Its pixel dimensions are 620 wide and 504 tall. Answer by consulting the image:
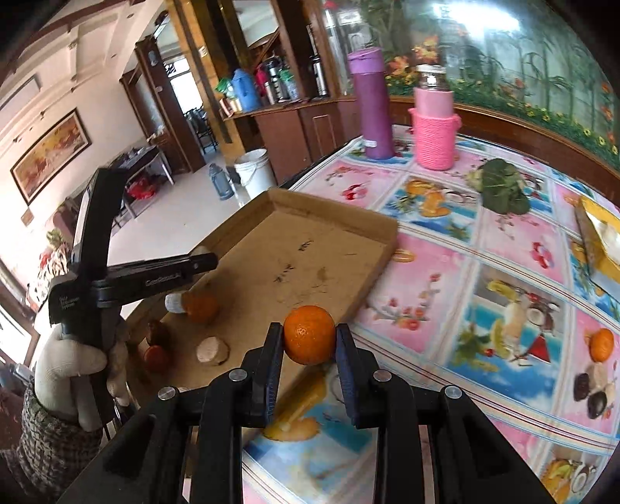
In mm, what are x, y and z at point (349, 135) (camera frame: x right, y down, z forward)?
(271, -825, 1306)

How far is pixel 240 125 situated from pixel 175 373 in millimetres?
2089

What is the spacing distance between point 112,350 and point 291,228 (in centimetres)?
25.5

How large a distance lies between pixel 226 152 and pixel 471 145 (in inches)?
87.90

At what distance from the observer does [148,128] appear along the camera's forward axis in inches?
123.77

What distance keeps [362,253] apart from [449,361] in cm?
14.5

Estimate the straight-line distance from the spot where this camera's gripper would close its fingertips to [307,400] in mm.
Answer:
80

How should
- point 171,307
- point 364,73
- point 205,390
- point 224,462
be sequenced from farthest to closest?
1. point 364,73
2. point 171,307
3. point 205,390
4. point 224,462

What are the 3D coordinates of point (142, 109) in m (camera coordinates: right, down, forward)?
(-3.008, -2.898, 2.838)

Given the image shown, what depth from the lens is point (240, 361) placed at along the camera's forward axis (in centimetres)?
20.0

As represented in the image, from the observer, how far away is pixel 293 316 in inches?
4.79

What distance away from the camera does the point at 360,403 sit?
2.72 inches

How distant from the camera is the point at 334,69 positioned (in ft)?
3.384

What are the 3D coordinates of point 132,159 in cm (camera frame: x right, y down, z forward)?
(-256.4, -160.0, 255.2)

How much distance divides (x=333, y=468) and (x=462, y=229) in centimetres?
28.6

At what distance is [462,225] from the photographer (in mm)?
252

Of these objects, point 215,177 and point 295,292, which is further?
point 215,177

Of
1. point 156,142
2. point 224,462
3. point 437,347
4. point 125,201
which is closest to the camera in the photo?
point 224,462

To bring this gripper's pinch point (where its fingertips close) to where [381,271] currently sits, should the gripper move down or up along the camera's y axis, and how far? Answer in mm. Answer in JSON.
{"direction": "up", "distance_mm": 32}

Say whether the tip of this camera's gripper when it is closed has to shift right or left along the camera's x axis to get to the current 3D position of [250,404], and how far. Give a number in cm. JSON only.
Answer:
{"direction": "left", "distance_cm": 2.0}

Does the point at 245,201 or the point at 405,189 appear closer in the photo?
the point at 405,189

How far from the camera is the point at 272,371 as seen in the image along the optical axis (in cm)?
8.5

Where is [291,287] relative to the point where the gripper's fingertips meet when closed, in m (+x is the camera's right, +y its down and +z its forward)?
(-0.016, -0.016, 0.117)

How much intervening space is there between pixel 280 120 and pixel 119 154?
3.950 meters

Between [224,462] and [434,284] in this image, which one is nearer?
[224,462]

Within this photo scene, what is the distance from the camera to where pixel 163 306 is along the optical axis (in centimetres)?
26.2

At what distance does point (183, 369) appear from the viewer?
204mm
